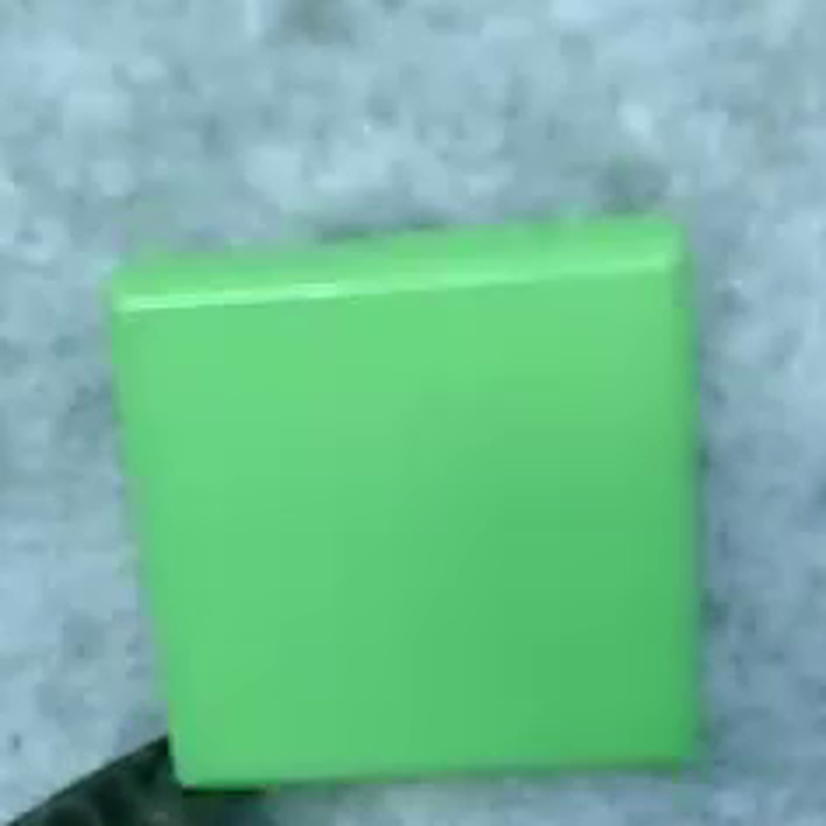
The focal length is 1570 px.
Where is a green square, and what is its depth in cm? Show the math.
Location: (414, 460)
Opposite edges: (136, 518), (695, 489)
Size in pixels = √((695 − 136)² + (518 − 489)²) = 560 px
Actual size ≈ 3.4 cm
Depth = focal length × actual size / size in pixels = 1570 × 3.4 / 560 = 9.5 cm
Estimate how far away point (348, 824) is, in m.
0.116
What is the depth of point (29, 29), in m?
0.096
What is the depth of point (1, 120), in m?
0.098
